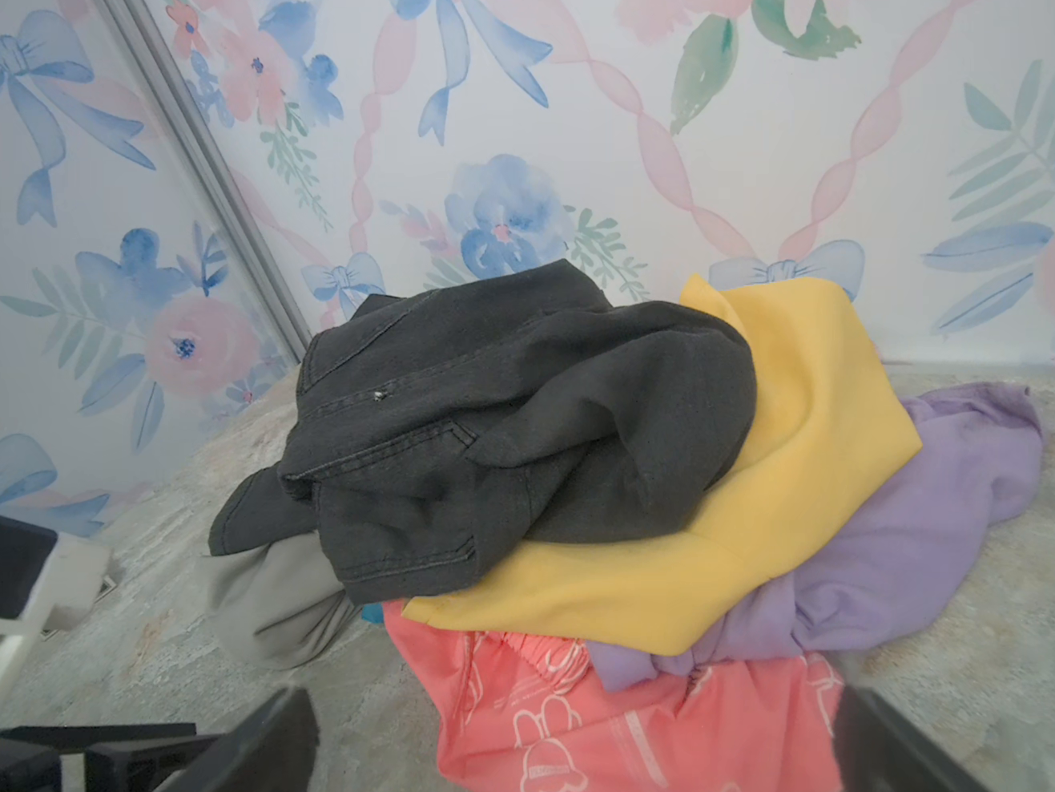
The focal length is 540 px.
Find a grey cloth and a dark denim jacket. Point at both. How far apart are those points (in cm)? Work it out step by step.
Grey cloth: at (281, 609), depth ≈ 37.2 cm
Dark denim jacket: at (505, 409), depth ≈ 34.0 cm
Offset in the image plane ≈ 20.4 cm
Depth offset = 37.2 - 34.0 = 3.2 cm
Straight-line distance = √(offset in the image plane² + depth offset²) = √(20.4² + 3.2²) = 20.6 cm
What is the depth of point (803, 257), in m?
0.518
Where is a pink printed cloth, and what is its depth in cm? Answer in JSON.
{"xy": [660, 780], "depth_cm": 26.4}
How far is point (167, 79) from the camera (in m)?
0.639
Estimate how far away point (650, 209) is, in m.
0.544
